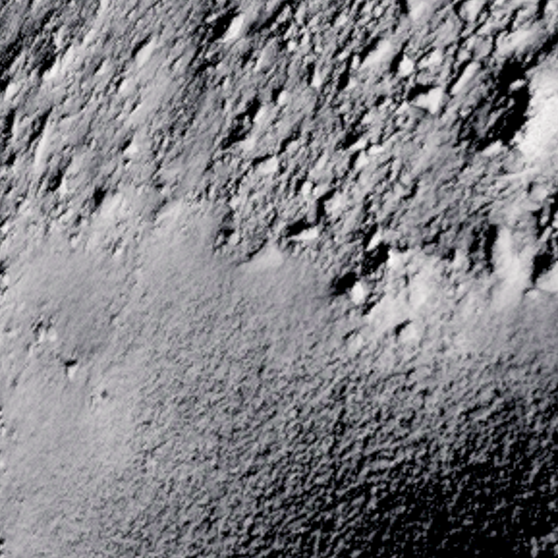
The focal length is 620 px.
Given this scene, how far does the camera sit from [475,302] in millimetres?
1172

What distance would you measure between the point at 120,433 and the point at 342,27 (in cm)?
114

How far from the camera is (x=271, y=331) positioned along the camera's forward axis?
139cm

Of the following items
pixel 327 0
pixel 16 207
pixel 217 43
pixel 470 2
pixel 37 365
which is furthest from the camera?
pixel 16 207

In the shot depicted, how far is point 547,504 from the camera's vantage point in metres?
1.06

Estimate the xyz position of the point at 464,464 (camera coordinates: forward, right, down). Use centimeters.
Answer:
(113, 29, 29)

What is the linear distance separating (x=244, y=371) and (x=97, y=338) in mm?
519

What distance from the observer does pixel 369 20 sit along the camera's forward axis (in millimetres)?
1413

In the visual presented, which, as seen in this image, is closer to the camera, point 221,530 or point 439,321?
point 439,321

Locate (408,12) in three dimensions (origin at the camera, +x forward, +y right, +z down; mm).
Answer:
(1361, 274, -584)

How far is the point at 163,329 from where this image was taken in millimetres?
1569

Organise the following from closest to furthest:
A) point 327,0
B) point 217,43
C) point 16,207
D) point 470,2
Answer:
point 470,2 < point 327,0 < point 217,43 < point 16,207

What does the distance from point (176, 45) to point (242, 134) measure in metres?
0.46

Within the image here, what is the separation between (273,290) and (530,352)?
516 millimetres

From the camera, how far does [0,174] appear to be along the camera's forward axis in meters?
2.22

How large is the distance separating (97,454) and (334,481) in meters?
0.68

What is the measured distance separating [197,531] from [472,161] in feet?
3.11

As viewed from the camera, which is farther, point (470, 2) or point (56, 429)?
point (56, 429)

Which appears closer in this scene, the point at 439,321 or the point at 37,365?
the point at 439,321

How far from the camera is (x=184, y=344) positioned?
1520 mm

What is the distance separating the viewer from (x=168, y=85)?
1.76 metres

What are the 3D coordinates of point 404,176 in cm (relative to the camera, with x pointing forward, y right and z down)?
(129, 24, -21)

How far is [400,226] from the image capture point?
4.18 feet
